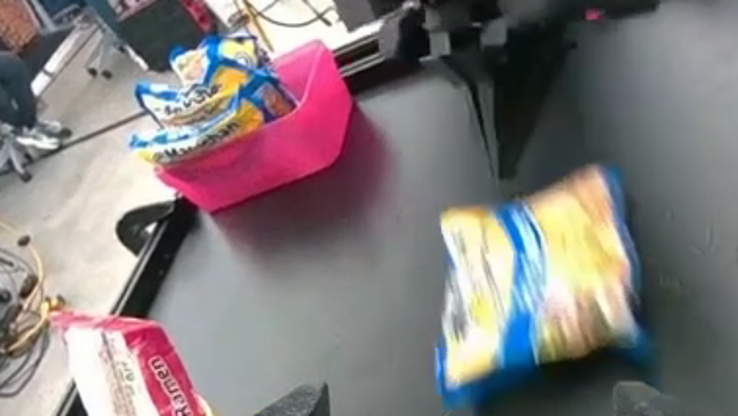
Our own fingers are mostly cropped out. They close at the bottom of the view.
In the gripper's forward direction, the gap from the tips to the blue-and-yellow packet located at [541, 299] measures 20.9 cm.
With respect to the gripper tips, the lateral displacement of the blue-and-yellow packet located at [541, 299] is 5.4 cm to the right.
